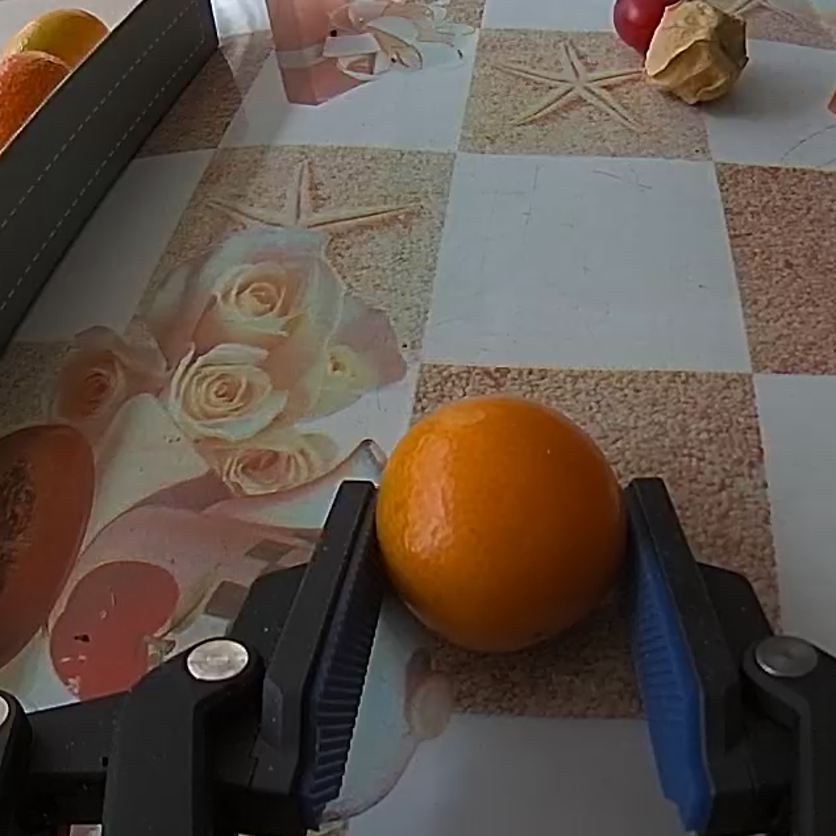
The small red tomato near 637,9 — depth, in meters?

About 0.214 meters.

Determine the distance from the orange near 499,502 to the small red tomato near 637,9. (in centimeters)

About 16.3 centimeters.

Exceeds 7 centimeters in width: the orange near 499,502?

No.

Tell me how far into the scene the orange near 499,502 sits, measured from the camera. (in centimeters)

About 9.7 centimeters.

